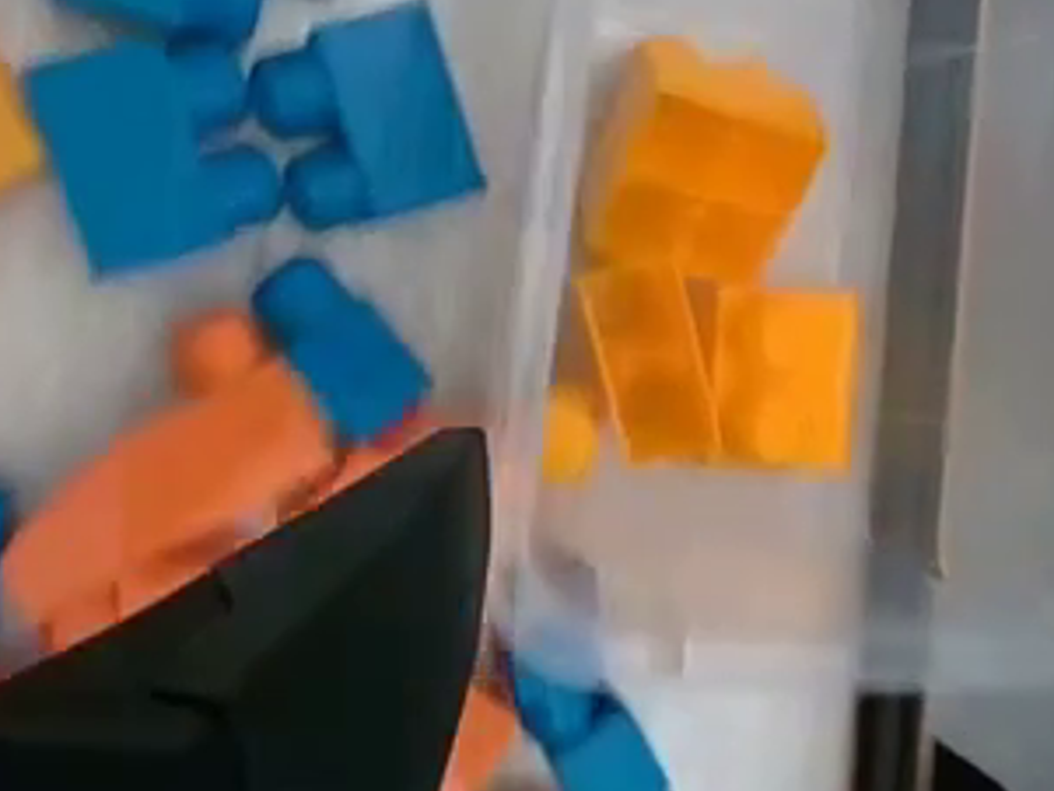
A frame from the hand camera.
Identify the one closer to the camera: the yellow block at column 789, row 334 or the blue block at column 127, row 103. the blue block
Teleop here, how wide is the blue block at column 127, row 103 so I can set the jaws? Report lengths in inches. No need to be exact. approx. 2 in
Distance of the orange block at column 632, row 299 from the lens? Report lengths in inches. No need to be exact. approx. 15 in
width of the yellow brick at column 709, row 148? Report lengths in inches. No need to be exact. approx. 3 in
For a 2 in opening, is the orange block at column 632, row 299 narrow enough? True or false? true
